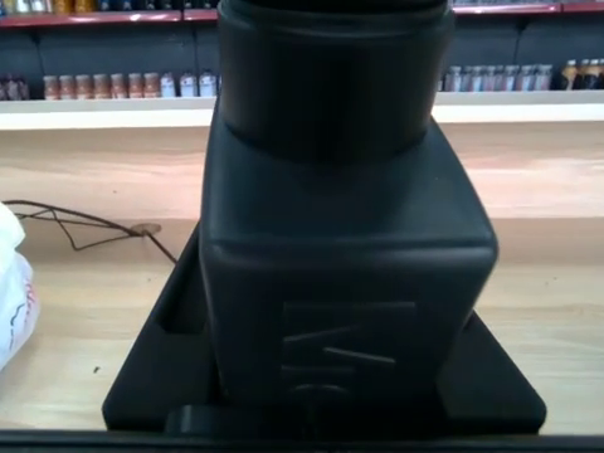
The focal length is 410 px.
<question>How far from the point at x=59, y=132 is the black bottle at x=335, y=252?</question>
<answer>Approximately 60.7cm.</answer>
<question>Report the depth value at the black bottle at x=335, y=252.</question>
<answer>Approximately 5.2cm.</answer>
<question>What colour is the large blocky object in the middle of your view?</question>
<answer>Black</answer>
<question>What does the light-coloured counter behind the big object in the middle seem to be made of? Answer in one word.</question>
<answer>Wood</answer>
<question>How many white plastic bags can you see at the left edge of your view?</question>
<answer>I can see one white plastic bag.</answer>
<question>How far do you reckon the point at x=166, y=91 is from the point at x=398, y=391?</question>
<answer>Approximately 185.7cm.</answer>
